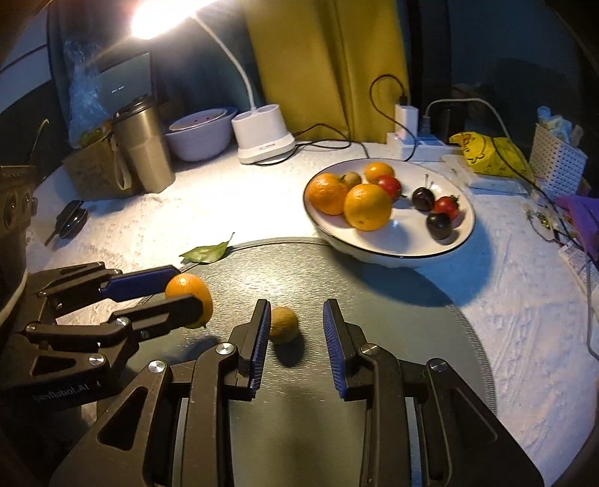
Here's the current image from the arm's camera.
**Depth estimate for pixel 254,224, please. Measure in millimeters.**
Approx. 250 millimeters

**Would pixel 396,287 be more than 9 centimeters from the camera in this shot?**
Yes

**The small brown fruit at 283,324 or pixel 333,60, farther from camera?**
Pixel 333,60

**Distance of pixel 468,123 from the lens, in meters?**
Approx. 0.265 meters

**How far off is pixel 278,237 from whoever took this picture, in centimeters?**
Approx. 22.9 centimeters

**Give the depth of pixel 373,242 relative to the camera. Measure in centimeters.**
Approx. 20.0 centimeters

